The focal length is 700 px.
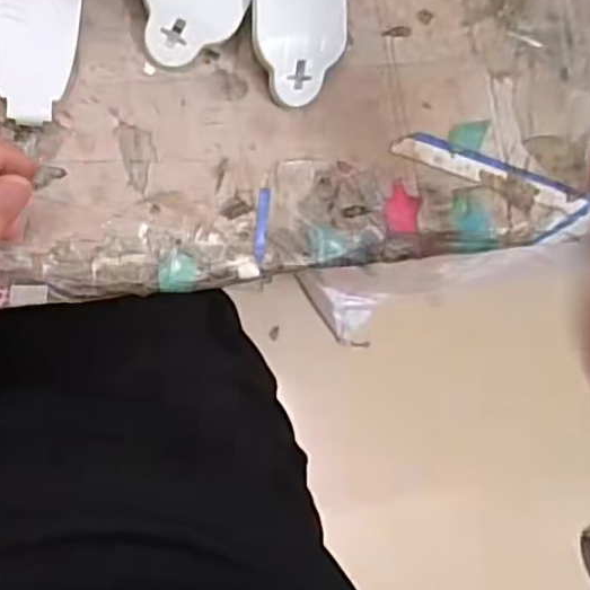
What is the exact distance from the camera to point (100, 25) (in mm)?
346

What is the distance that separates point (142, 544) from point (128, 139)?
0.195 m

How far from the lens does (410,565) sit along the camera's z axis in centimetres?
111.5

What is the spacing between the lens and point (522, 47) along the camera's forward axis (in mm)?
452

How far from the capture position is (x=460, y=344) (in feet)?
3.664

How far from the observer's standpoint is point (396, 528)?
1.137 m

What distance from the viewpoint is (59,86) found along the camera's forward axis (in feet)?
1.063

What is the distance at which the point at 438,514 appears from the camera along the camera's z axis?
1.112 metres

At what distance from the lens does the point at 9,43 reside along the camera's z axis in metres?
0.314

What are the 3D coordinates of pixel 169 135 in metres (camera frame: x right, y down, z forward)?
(-0.066, -0.082, 0.355)

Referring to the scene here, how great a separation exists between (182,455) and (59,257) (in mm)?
116

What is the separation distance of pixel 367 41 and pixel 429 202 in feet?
0.319

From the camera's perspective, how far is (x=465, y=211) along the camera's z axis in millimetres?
424

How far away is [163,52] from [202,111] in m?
0.036

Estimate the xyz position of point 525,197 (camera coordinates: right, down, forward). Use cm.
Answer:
(12.5, -5.6, 44.0)

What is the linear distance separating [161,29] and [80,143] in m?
0.073

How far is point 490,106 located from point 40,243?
274 millimetres

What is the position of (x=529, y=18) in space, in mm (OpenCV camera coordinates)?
(133, -165, 457)
